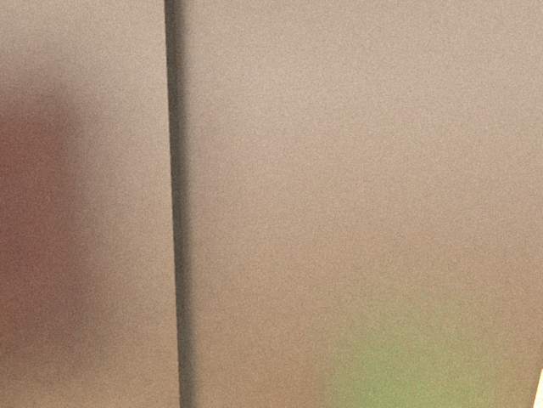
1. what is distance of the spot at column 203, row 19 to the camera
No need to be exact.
241 millimeters
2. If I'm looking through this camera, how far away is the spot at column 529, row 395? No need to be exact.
202 millimeters
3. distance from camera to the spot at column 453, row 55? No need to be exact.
185 millimeters
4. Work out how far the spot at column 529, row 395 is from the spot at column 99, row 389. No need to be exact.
303 millimeters
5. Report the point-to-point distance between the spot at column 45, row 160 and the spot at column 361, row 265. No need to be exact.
231 millimeters
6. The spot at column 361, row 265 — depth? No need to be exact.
228 millimeters
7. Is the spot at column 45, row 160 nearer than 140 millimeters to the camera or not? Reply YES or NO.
NO
